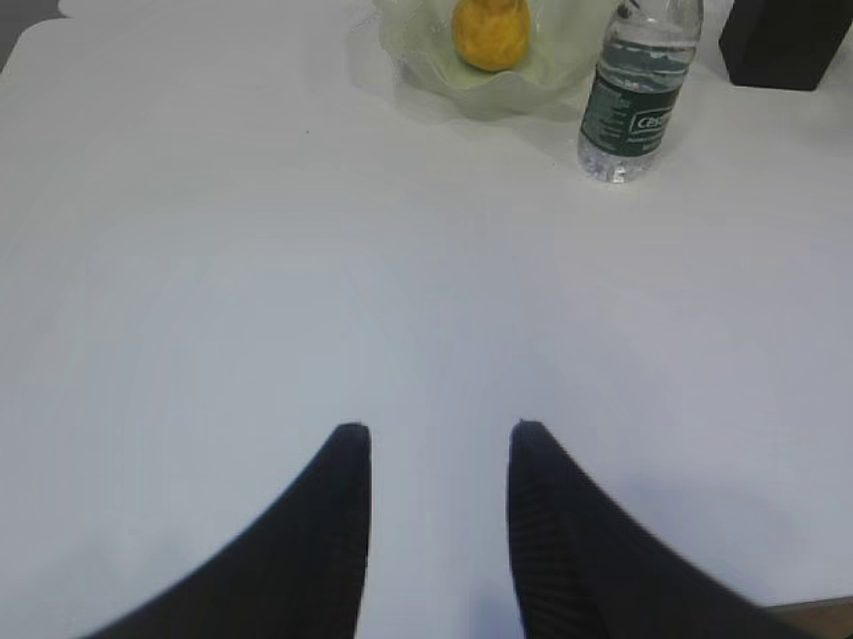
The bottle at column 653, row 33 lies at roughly 0.410 m from the camera.
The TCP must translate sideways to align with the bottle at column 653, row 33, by 0.136 m right.
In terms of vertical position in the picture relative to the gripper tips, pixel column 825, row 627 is further down.
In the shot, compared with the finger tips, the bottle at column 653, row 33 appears higher.
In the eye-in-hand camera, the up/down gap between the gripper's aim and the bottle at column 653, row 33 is 0.079 m up.
